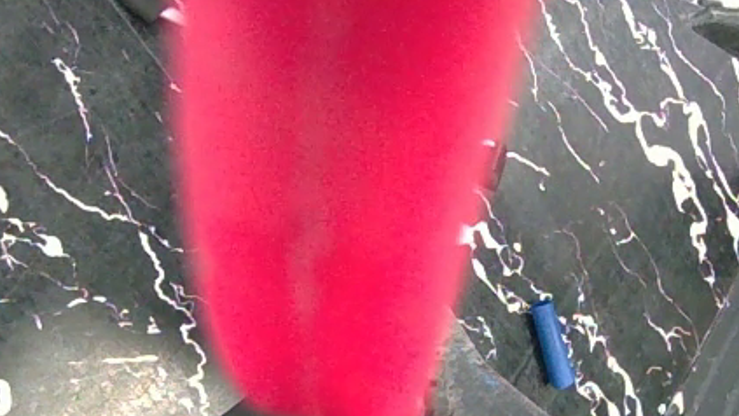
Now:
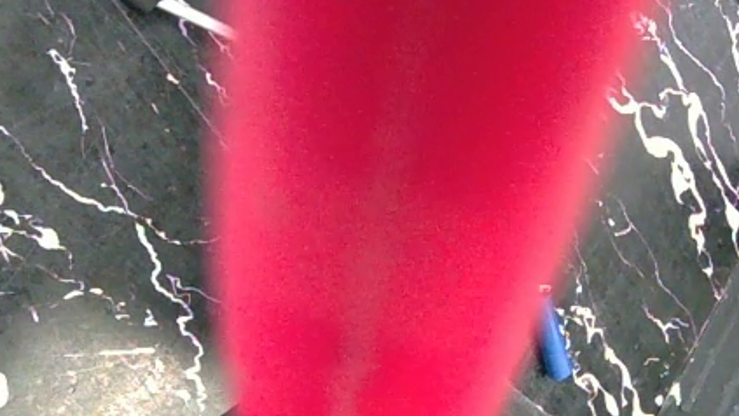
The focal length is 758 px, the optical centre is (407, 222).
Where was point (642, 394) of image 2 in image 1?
[644, 402]
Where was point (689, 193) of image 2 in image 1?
[690, 201]
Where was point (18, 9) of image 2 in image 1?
[23, 19]
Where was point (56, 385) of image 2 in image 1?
[59, 392]
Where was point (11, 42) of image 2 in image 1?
[16, 51]
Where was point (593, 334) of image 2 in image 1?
[595, 343]
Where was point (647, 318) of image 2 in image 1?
[649, 327]
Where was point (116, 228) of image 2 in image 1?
[119, 236]
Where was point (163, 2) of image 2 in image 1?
[166, 12]
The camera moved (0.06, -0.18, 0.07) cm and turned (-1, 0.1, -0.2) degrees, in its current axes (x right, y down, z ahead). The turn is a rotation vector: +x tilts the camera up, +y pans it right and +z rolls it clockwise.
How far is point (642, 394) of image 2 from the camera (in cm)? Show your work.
In image 1: (644, 402)
Lens distortion: small
With the camera's turn undone = (644, 402) rotated by (1, -0.1, 0.2) degrees = (641, 389)
Shift in y = 389 - 394 = -5 px, too small to triangulate
Depth by eye ≈ 41.3 cm
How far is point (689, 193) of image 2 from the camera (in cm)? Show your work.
In image 1: (690, 201)
Lens distortion: small
With the camera's turn undone = (690, 201) rotated by (1, -0.1, 0.2) degrees = (689, 189)
Shift in y = 189 - 193 = -4 px, too small to triangulate
Depth by eye ≈ 45.1 cm
